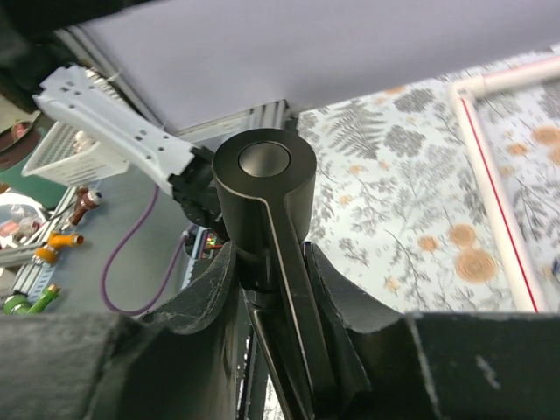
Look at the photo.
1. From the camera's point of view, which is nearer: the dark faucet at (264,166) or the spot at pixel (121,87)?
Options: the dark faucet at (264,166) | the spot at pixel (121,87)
the dark faucet at (264,166)
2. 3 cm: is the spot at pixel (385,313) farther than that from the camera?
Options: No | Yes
Yes
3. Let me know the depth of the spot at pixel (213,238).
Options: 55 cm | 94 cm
55 cm
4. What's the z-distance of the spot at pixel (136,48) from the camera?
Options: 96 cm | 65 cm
65 cm
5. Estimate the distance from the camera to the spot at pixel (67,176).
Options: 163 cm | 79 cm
79 cm
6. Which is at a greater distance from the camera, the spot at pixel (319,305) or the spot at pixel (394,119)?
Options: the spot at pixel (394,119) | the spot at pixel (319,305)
the spot at pixel (394,119)
